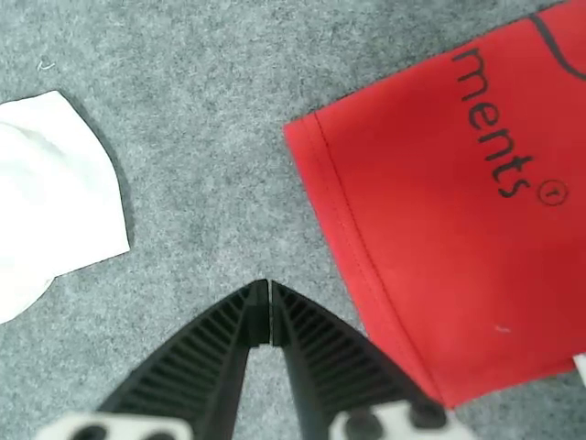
<question>Please compute the straight-line distance between the surface at (215, 156) and the white shirt at (47, 192).</question>
<answer>approx. 9.0 cm</answer>
<question>Give me the depth of the white shirt at (47, 192).</question>
<answer>approx. 21.4 cm</answer>
<question>what depth is the surface at (239, 335) at</question>
<answer>approx. 10.7 cm</answer>
<question>depth of the surface at (273, 259)</question>
<answer>approx. 20.7 cm</answer>
<question>Along the viewing direction, how far away is the surface at (418, 42)?</question>
<answer>approx. 19.0 cm</answer>
<question>From this vantage point, how far off is the surface at (393, 271)?</question>
<answer>approx. 18.7 cm</answer>
